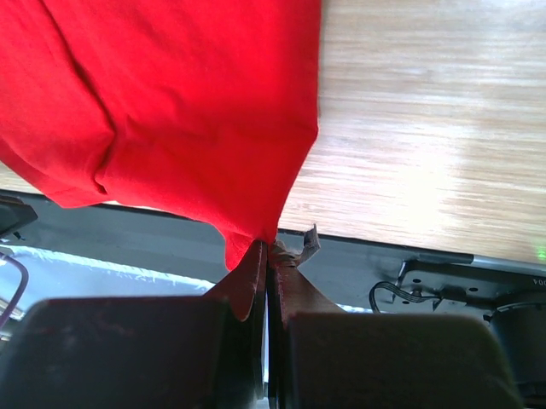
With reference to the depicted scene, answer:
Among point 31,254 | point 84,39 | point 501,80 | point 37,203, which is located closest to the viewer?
point 501,80

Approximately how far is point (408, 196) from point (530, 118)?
0.073 meters

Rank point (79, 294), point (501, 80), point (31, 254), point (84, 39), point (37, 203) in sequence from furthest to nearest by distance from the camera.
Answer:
point (79, 294)
point (31, 254)
point (37, 203)
point (84, 39)
point (501, 80)

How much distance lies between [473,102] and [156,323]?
16.5cm

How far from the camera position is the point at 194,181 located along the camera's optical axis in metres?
0.206

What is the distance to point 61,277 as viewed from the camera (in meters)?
0.469

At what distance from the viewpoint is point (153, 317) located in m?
0.033

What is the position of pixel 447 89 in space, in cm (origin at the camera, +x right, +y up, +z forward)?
(7.7, 5.1, 14.7)

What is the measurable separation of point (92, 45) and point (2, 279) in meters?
0.572

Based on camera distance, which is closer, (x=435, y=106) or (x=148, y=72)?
(x=435, y=106)

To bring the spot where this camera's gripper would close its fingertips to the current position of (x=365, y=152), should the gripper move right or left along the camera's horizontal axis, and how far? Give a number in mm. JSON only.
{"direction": "right", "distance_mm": 53}

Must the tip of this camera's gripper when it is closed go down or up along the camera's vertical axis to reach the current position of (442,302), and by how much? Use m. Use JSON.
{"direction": "down", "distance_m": 0.064}

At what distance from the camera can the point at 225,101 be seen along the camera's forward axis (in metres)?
0.178

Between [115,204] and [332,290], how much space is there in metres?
0.210

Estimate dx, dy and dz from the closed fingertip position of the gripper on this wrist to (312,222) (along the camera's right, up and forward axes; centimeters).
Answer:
(3.1, 0.4, 9.7)

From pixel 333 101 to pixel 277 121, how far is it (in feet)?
0.103

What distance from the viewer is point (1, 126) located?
0.230 m

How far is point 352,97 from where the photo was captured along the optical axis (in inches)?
6.33

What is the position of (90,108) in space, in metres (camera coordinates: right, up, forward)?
(-0.113, 0.059, 0.203)

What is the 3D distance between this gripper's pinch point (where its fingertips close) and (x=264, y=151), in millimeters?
61

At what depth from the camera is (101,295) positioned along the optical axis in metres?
0.486

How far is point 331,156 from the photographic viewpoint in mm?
193

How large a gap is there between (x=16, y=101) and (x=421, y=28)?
0.238m

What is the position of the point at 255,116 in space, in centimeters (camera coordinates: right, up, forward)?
(-1.0, 4.7, 18.0)

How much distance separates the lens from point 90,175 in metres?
0.233

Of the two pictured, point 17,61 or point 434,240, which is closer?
point 17,61
